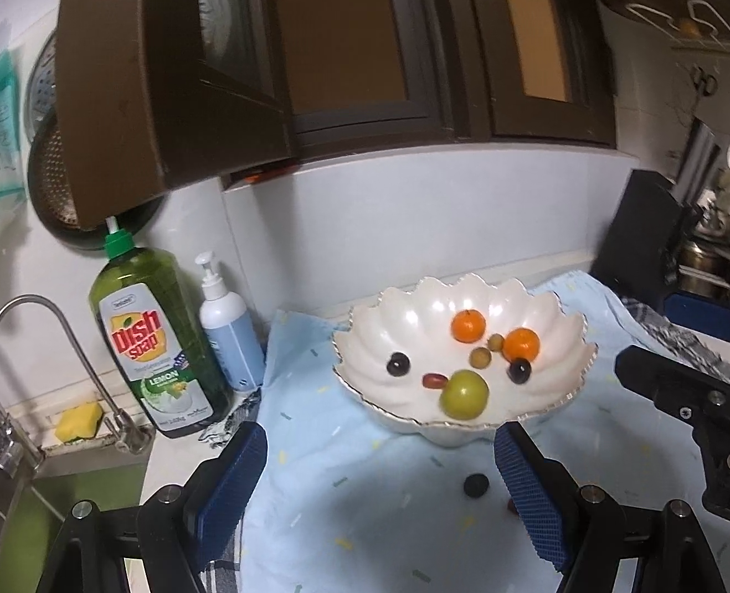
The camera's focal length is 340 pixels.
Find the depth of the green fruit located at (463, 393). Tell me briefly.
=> About 11 in.
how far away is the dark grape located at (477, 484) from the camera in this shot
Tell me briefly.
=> Approximately 9 in.
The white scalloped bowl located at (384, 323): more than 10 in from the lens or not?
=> yes
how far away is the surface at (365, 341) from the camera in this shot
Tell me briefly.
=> The camera is 16 in from the surface at (365, 341).
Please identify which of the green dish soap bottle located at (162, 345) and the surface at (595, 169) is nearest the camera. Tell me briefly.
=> The green dish soap bottle located at (162, 345) is closest.
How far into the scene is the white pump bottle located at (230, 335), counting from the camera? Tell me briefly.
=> 14 in.
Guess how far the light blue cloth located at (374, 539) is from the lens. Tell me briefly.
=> 8 in or so.
